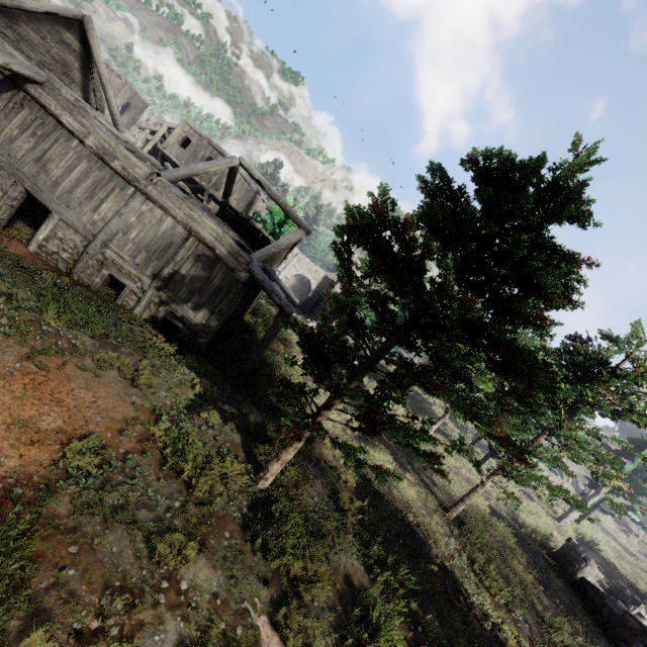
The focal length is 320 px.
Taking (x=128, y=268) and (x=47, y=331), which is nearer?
(x=47, y=331)

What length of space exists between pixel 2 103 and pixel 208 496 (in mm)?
14500

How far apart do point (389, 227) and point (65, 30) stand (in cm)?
1963

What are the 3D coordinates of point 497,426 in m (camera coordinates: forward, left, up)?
(5.11, -2.75, -1.62)

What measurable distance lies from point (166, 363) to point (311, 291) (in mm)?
35041

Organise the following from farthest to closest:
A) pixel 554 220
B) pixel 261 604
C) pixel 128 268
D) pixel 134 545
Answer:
pixel 128 268
pixel 554 220
pixel 261 604
pixel 134 545

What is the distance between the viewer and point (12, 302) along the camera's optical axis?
7.80 metres

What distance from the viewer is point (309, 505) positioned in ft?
29.5

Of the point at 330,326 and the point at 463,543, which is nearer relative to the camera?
the point at 330,326

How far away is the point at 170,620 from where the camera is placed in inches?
188

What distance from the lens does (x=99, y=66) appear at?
625 inches

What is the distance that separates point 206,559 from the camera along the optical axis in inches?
231

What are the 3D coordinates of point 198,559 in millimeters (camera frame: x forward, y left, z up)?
(5773, 2228, -4213)

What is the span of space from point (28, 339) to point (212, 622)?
675 cm

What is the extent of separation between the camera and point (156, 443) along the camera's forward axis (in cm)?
746

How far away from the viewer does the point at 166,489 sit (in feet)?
21.7

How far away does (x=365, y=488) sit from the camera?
1172cm

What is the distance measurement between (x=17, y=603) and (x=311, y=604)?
5.05 metres

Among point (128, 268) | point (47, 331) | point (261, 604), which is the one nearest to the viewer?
point (261, 604)

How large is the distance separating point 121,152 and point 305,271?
107 feet

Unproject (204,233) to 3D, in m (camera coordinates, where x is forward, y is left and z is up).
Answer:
(11.81, 4.34, 3.30)

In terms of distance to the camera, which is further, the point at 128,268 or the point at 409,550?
the point at 128,268

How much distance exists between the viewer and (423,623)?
8156 mm
